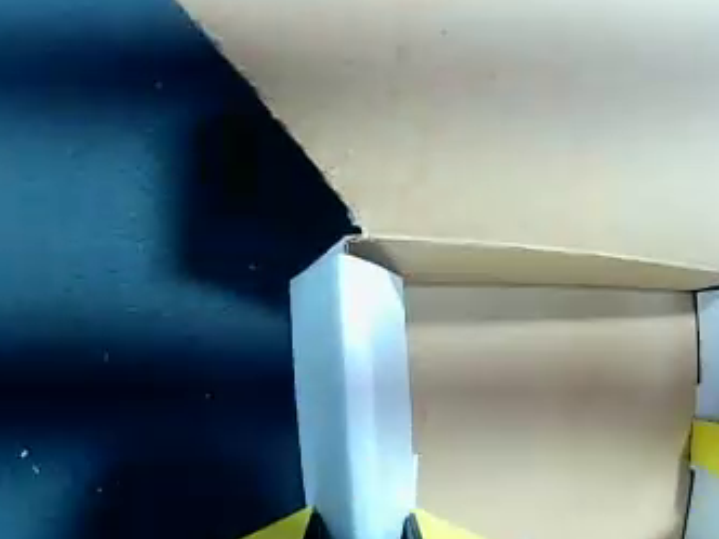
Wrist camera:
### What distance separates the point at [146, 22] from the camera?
~10.9 cm

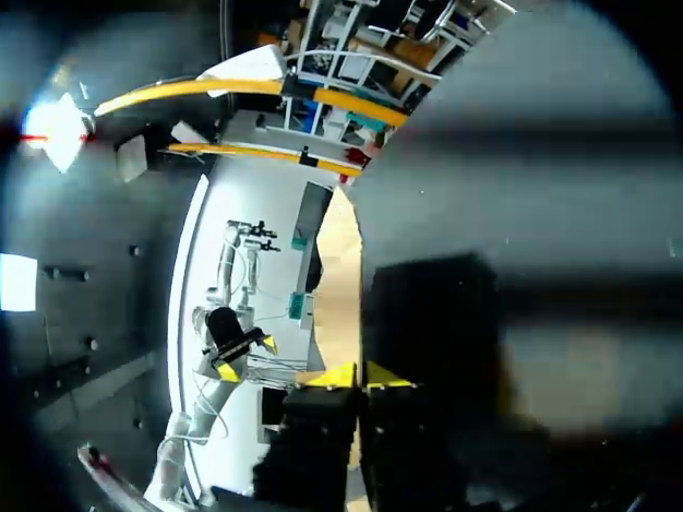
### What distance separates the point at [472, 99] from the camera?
~15.6 cm

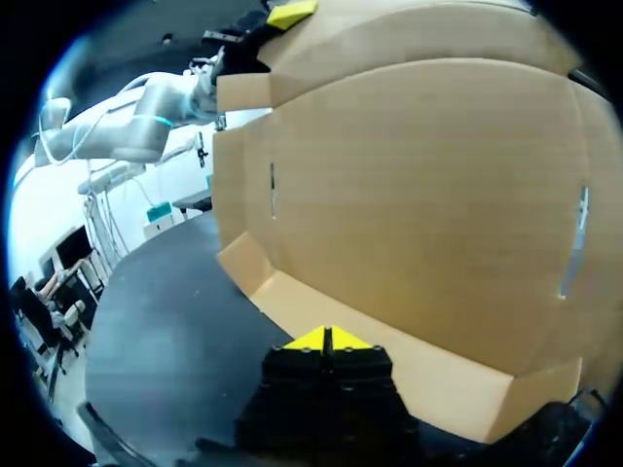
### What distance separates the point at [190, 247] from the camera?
~30.0 cm

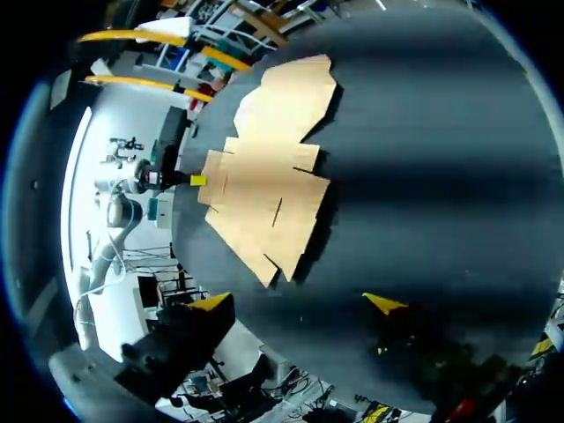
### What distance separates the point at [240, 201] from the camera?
~33.5 cm

